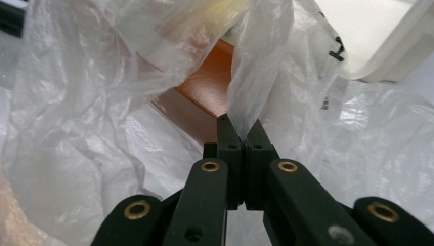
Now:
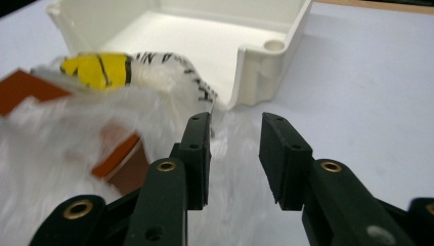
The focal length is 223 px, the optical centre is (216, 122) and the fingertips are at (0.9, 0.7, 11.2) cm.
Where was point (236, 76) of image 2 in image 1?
[388, 42]
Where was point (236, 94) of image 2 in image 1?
[377, 65]
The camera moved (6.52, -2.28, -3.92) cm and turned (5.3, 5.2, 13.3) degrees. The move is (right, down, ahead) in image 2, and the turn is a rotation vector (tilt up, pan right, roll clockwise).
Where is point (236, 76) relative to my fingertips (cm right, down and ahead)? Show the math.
Match in image 1: (388, 42)
Lens distortion: small
With the camera's turn undone = (388, 42) rotated by (-5.3, -5.2, -13.3) degrees = (335, 37)
Shift in x = 335 - 236 = 99 px
Pixels from centre = 335 - 216 = 119 px
Depth = (focal length * move right - pixels from centre * move ahead) / shift = (223 * 6.52 - 119 * (-3.92)) / 99 = (1453.96 - (-466.48)) / 99 = 1920.44 / 99 = 19.4 cm
Right of the camera = (x - centre x) * depth / focal length = (236 - 216) * 19.4 / 223 = 1.7 cm
Down from the camera = (y - centre y) * depth / focal length = (76 - 122) * 19.4 / 223 = -4.0 cm
From the fingertips = (right, down, depth) - fingertips = (1.7, -4.0, 19.4) - (0.9, 0.7, 11.2) = (0.8, -4.7, 8.2) cm
Is that point where the fingertips would close? no
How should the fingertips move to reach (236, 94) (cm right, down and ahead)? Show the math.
Match in image 1: (377, 65)
Lens distortion: small
With the camera's turn undone = (377, 65) rotated by (-5.3, -5.2, -13.3) degrees = (331, 59)
Shift in x = 331 - 236 = 95 px
Pixels from centre = 331 - 216 = 115 px
Depth = (focal length * move right - pixels from centre * move ahead) / shift = (223 * 6.52 - 115 * (-3.92)) / 95 = (1453.96 - (-450.8)) / 95 = 1904.76 / 95 = 20.1 cm
Right of the camera = (x - centre x) * depth / focal length = (236 - 216) * 20.1 / 223 = 1.8 cm
Down from the camera = (y - centre y) * depth / focal length = (94 - 122) * 20.1 / 223 = -2.5 cm
From the fingertips = (right, down, depth) - fingertips = (1.8, -2.5, 20.1) - (0.9, 0.7, 11.2) = (0.9, -3.2, 8.9) cm
Is that point where the fingertips would close? no
